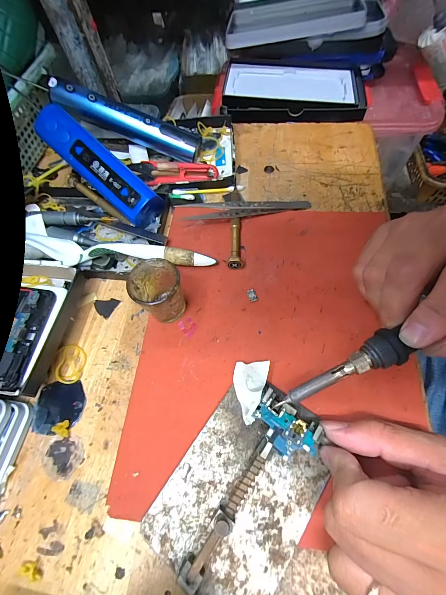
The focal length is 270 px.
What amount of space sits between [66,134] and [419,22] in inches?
19.85

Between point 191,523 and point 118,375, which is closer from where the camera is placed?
point 191,523

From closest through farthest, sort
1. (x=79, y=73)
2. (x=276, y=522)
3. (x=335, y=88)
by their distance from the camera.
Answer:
(x=276, y=522)
(x=79, y=73)
(x=335, y=88)

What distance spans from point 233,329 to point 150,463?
10.9cm

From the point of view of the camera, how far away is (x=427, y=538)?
111 millimetres

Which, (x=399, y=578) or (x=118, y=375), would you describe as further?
(x=118, y=375)

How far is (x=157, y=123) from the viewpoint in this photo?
280mm

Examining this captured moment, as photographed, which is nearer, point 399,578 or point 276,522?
point 399,578

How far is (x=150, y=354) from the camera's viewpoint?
21.4 centimetres

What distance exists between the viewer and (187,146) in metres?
0.29

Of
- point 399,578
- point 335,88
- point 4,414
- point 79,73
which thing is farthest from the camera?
point 335,88

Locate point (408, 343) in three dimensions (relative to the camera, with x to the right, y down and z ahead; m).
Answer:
(0.105, 0.026, 0.155)

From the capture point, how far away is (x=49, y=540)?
0.559ft

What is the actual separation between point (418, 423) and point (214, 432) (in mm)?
135

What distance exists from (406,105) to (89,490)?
1.867ft

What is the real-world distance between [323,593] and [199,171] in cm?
33.9

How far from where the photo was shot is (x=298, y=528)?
159 millimetres

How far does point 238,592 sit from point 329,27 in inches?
21.90

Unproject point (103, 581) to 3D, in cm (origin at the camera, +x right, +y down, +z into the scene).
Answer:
(-7.0, 16.7, 16.0)

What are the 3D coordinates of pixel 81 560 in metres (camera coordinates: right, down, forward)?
(-0.086, 0.159, 0.166)

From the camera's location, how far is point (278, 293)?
230 millimetres

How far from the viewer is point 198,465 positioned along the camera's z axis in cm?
17.6

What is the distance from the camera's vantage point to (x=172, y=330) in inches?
8.71
